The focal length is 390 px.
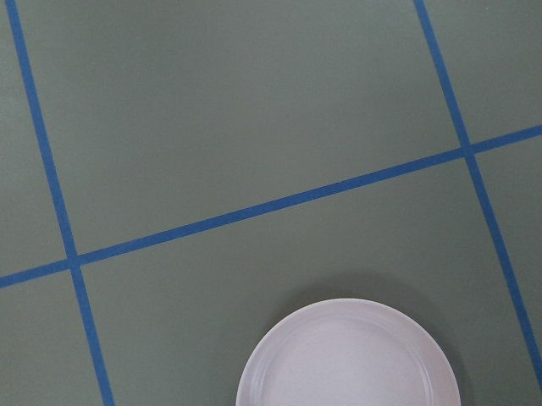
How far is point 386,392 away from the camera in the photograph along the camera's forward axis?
0.371m

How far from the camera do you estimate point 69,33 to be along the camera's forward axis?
40.3 cm

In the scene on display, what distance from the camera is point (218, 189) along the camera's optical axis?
1.283 feet

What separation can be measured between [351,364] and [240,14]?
366 mm

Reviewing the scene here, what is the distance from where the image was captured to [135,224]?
0.389m

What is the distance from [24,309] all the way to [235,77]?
0.310 metres

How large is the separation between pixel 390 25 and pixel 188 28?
0.681 feet

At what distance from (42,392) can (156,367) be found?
0.368ft

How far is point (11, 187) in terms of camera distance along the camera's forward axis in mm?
392

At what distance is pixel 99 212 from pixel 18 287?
10.7 centimetres

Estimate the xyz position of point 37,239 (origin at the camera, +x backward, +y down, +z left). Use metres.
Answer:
(-0.388, 0.035, 0.231)

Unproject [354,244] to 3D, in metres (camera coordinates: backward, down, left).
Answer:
(-0.386, 0.040, -0.082)

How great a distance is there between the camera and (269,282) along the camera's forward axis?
384 millimetres

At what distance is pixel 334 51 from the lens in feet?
1.315

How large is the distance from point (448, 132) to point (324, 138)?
124 mm

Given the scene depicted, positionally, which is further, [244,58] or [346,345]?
[244,58]

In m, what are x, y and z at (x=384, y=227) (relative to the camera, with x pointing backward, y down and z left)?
(-0.387, 0.022, -0.111)

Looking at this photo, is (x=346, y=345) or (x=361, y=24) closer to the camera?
(x=346, y=345)

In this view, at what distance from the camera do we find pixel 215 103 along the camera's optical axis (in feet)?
1.303

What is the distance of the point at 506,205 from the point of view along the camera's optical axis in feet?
1.273
